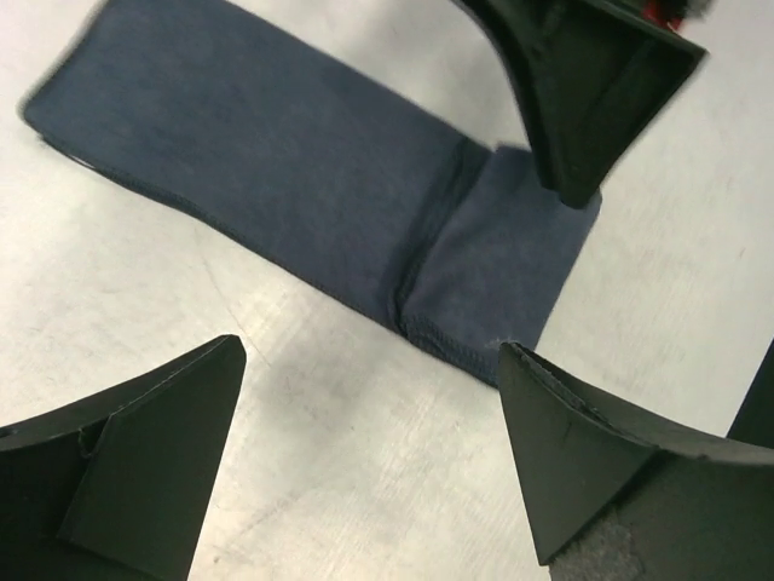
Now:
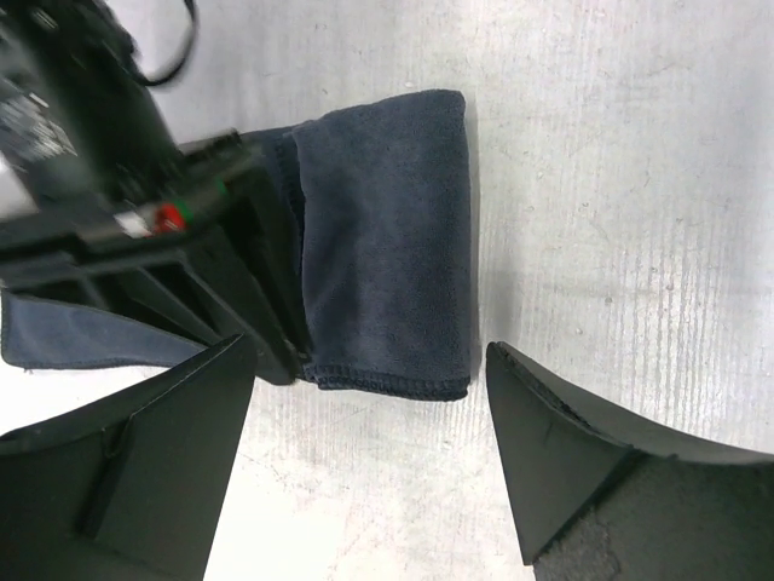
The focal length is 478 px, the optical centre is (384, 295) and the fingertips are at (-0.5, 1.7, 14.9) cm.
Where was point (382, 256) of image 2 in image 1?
[505, 267]
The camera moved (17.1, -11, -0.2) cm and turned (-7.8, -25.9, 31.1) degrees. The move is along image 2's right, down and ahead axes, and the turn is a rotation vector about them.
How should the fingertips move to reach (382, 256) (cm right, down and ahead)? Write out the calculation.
Same point in image 1: (505, 267)
Lens distortion: small
With the camera's turn undone = (505, 267) rotated by (7.8, 25.9, -31.1) degrees = (716, 43)
Parallax in x = 716 - 382 = 334 px
Pixels from centre = 716 - 384 = 332 px
Depth = (focal length * move right - pixels from centre * move ahead) / parallax = (478 * 17.1 - 332 * (-0.2)) / 334 = (8173.8 - (-66.4)) / 334 = 8240.2 / 334 = 24.7 cm
Right of the camera = (x - centre x) * depth / focal length = (382 - 384) * 24.7 / 478 = -0.1 cm
Down from the camera = (y - centre y) * depth / focal length = (256 - 295) * 24.7 / 478 = -2.0 cm
From the fingertips = (right, down, depth) - fingertips = (-0.1, -2.0, 24.7) - (-0.5, 1.7, 14.9) = (0.4, -3.7, 9.8) cm
If I closed now, would that point be between the fingertips? no
